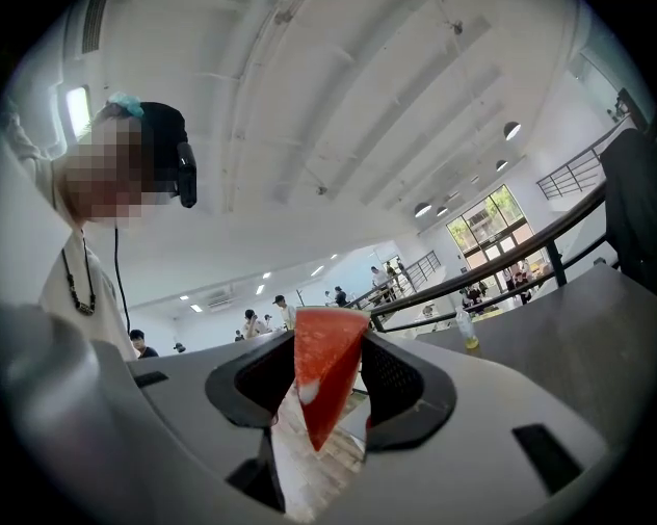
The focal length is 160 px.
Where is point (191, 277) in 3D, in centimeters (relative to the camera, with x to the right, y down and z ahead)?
(-206.9, 23.6, 194.5)

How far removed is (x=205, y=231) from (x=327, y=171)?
2.661 m

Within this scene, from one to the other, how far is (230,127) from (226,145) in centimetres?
24.0

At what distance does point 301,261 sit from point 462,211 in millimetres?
6419

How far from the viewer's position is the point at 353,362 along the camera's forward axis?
0.087 metres

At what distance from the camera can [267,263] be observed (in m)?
2.695

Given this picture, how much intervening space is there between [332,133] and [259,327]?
3658 mm

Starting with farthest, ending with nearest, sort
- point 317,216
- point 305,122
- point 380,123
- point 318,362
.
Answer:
point 317,216, point 380,123, point 305,122, point 318,362

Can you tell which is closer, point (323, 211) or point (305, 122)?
point (305, 122)

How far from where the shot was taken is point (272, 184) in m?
2.667

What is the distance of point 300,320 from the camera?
0.313 ft

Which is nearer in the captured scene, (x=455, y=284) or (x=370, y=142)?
(x=455, y=284)

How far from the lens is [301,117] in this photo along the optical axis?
5.840 feet

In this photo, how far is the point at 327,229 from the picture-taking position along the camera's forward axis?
12.192 ft

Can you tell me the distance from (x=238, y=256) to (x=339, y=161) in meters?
2.720

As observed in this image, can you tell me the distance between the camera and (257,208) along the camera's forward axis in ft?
9.379

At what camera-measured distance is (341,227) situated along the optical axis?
13.101 feet

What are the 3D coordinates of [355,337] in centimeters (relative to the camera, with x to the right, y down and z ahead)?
(1.6, 4.5, 8.8)

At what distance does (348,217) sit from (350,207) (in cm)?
39.7

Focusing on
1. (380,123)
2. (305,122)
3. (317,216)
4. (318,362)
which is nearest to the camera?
(318,362)

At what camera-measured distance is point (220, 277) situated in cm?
219.5

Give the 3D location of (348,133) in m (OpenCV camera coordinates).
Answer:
(0.374, -2.387, 2.395)

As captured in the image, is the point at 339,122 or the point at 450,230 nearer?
the point at 339,122
